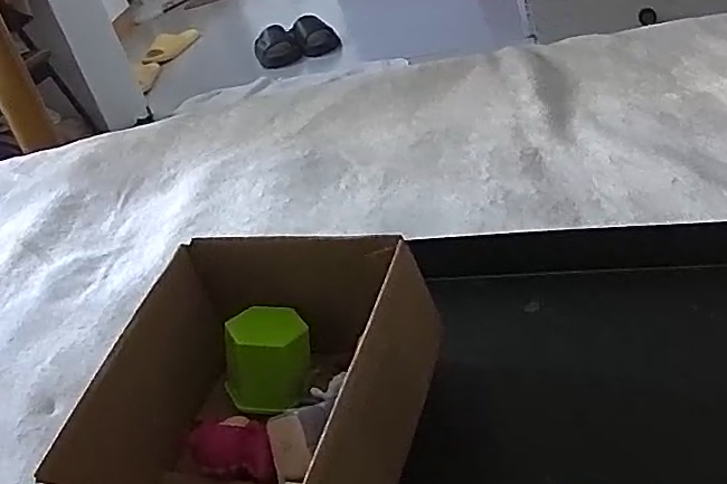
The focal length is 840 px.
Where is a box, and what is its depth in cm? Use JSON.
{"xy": [370, 387], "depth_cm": 38.0}
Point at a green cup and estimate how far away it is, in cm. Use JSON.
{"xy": [266, 356], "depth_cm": 45.5}
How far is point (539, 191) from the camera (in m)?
0.612
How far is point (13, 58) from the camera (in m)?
1.230
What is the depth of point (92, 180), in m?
0.903
